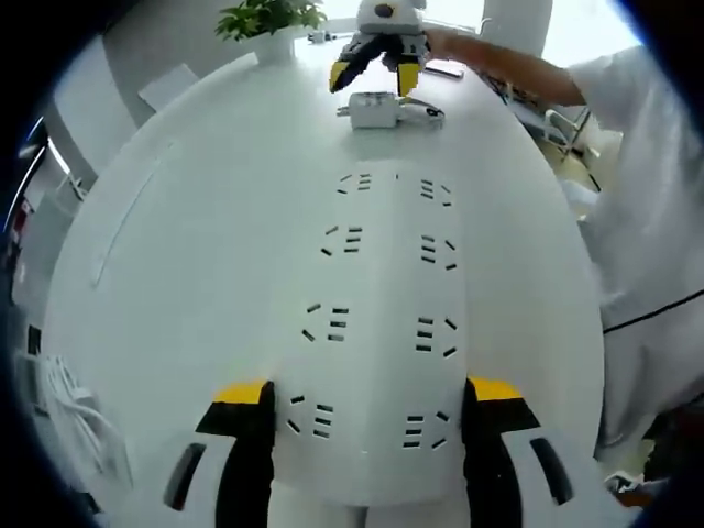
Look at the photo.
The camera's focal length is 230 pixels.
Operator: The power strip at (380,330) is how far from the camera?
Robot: It's roughly 4.1 inches from the lens.
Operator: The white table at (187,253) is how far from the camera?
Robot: It's roughly 6.3 inches from the lens.
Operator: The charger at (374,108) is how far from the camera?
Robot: It's roughly 7.8 inches from the lens.
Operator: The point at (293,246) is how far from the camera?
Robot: It's roughly 6.2 inches from the lens.
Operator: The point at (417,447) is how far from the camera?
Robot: It's roughly 3.3 inches from the lens.
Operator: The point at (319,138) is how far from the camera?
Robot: It's roughly 8.5 inches from the lens.
